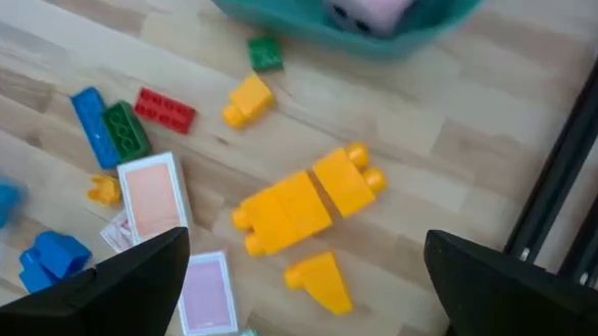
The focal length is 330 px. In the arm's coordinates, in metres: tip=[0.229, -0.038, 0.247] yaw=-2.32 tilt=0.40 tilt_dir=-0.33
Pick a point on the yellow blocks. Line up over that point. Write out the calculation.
Yellow blocks: at (303, 209)
Going straight down, the gripper lands at: (327, 203)
Gap right in the image ~ -0.024 m
Gap up in the image ~ -0.006 m
Image right, in the arm's axes = (cos(yaw), sin(yaw)) = (cos(-2.32), sin(-2.32)) = (-0.681, -0.732)
Image up, in the arm's axes = (-sin(yaw), cos(yaw)) = (0.732, -0.681)
Move = gap right * image right + gap up * image up = -0.024 * (-0.681, -0.732) + (-0.006) * (0.732, -0.681) = (0.012, 0.022) m
Goal = tip + move = (0.229, -0.038) + (0.012, 0.022) = (0.241, -0.016) m
Length of the move = sqrt(0.012**2 + 0.022**2) = 0.025 m
Lined up before the move (within 0.02 m)? 0.025 >= 0.02, so no
